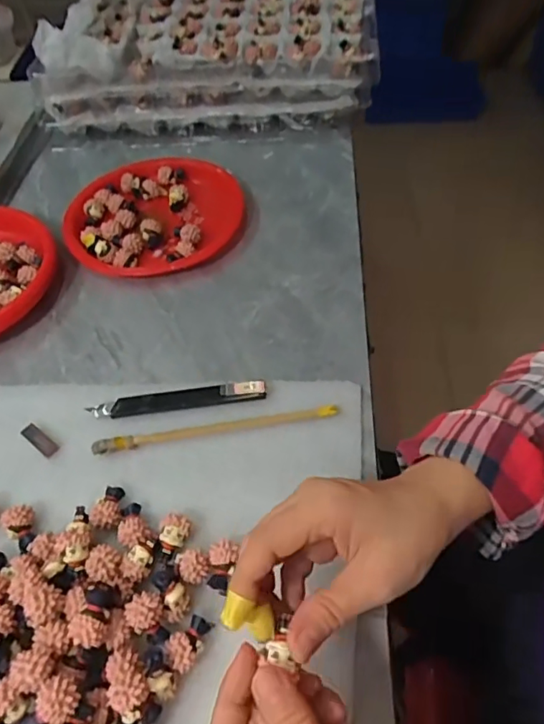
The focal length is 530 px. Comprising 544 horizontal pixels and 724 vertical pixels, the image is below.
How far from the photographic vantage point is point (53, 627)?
29.8 centimetres

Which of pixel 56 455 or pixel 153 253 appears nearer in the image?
pixel 56 455

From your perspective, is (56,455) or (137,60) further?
(137,60)

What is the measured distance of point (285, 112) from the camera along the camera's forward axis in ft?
2.133

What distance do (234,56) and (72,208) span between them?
275mm

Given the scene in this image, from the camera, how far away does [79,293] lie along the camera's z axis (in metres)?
0.522

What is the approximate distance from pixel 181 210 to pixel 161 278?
115mm

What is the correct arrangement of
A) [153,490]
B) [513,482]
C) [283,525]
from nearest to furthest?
[283,525] → [513,482] → [153,490]

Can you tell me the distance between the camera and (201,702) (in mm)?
303

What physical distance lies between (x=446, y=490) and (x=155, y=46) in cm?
63.3

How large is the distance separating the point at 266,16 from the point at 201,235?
367mm

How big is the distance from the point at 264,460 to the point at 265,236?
0.783ft

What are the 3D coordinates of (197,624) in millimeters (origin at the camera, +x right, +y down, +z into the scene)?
(-44, 155, 317)

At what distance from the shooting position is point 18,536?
35.6 cm

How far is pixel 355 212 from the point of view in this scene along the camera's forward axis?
55.7cm

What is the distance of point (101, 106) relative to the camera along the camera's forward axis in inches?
25.60

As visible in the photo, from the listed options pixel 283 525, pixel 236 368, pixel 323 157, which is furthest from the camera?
pixel 323 157

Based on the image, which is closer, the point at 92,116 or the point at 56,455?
the point at 56,455

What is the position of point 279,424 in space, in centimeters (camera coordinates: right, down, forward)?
(0.5, 4.7, 39.8)

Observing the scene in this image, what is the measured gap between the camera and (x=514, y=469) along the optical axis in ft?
0.981

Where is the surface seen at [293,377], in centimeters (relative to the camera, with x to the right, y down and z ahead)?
(1.7, 1.2, 43.0)

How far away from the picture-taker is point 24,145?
681mm

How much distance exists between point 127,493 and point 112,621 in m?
0.092
